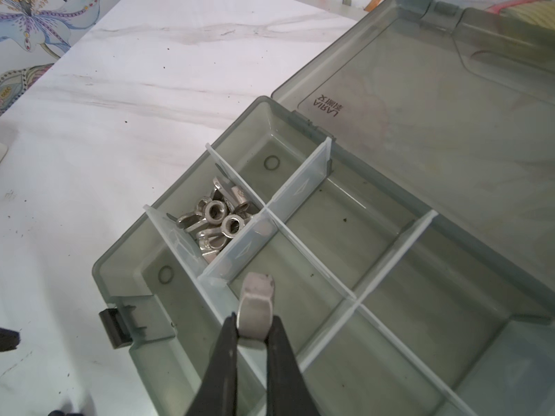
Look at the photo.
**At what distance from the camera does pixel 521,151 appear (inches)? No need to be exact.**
8 inches or so.

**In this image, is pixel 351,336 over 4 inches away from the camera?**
yes

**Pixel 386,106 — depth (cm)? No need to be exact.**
23 centimetres or so.

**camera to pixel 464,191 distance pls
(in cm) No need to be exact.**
19 centimetres.

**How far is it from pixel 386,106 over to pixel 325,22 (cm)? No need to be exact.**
14 centimetres

